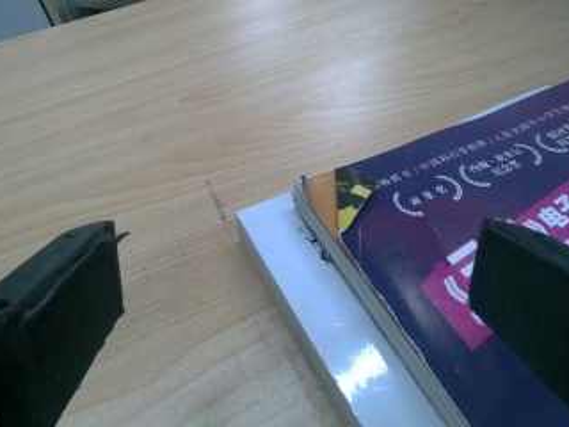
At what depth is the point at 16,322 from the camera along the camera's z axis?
55 mm

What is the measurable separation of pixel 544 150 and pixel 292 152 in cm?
11.6

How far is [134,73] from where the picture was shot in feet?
0.909

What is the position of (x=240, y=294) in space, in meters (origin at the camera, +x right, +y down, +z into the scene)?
(-0.019, 0.034, 0.163)

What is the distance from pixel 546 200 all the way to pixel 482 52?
159mm

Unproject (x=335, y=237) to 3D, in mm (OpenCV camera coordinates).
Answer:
(18, 9, 142)

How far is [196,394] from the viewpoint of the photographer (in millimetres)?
139

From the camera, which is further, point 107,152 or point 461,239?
point 107,152

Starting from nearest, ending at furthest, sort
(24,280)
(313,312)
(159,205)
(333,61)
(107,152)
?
(24,280) < (313,312) < (159,205) < (107,152) < (333,61)

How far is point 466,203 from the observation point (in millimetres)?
156

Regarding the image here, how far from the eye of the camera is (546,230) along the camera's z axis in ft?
0.487

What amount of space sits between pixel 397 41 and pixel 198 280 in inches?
8.98

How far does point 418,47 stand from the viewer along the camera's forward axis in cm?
28.0

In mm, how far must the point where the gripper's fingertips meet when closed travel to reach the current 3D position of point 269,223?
50

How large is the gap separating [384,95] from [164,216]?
15.4 centimetres

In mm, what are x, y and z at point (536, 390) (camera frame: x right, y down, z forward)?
(69, 49, 112)

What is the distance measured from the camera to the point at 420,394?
0.392 feet

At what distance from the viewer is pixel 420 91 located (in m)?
0.248

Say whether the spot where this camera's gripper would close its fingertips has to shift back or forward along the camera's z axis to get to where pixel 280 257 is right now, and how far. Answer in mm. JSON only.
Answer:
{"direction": "forward", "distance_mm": 38}

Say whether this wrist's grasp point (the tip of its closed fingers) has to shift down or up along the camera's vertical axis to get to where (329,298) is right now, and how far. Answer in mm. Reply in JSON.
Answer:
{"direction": "down", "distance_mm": 23}

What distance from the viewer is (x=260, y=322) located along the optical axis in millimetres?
155

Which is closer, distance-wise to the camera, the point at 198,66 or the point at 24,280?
the point at 24,280

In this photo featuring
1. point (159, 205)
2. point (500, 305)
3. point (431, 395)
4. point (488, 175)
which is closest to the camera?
point (500, 305)

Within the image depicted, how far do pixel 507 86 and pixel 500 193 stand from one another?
0.406 ft

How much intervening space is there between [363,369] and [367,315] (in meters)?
0.018

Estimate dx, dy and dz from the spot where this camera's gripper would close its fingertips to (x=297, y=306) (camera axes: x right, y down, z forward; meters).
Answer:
(0.004, 0.026, 0.025)

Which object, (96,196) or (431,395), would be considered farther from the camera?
(96,196)
